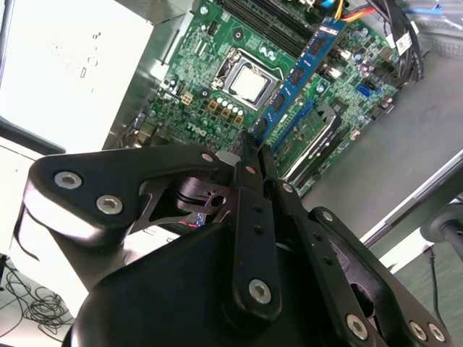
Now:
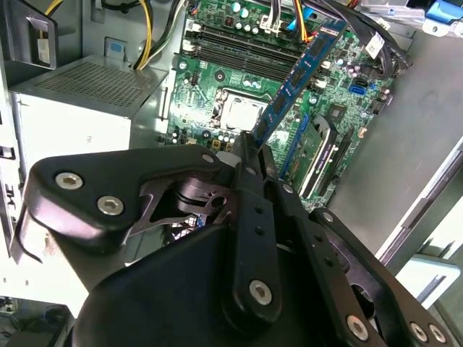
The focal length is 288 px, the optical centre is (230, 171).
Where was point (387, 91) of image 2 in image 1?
[390, 100]
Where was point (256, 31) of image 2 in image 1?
out of view
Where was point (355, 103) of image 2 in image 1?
[357, 104]
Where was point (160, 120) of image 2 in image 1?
[160, 63]
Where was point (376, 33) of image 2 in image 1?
[408, 32]
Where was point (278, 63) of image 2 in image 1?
[299, 40]
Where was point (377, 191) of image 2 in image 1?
[359, 192]
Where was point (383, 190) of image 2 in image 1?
[365, 191]
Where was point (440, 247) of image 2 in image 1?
[384, 266]
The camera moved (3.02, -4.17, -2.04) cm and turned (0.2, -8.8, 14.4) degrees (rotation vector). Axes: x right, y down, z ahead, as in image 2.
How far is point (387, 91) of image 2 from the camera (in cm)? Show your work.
In image 1: (390, 100)
Lens distortion: small
Without the rotation = (390, 100) rotated by (-0.2, 8.8, -14.4) degrees = (427, 47)
Parallax in y = 47 - 91 = -44 px
Pixels from centre = 47 - 171 = -124 px
Depth = (focal length × move down - pixels from centre × move ahead) / parallax = (288 × (-4.17) - (-124) × (-2.04)) / (-44) = (-1200.96 - 252.96) / (-44) = -1453.92 / (-44) = 33.0 cm
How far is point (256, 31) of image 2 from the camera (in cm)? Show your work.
In image 1: out of view, so can't triangulate
Estimated depth ≈ 29.1 cm
